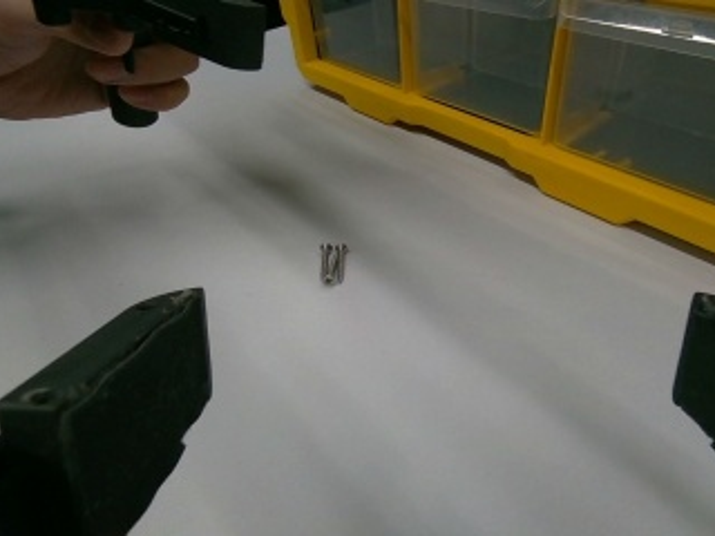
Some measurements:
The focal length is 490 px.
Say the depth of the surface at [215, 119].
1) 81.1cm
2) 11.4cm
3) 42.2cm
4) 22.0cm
3
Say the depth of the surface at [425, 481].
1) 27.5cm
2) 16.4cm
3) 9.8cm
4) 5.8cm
2
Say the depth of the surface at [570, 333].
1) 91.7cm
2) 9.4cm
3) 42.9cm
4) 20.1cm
4
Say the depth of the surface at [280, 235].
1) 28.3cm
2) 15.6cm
1
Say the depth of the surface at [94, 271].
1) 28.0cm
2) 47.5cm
1
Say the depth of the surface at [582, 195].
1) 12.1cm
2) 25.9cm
2
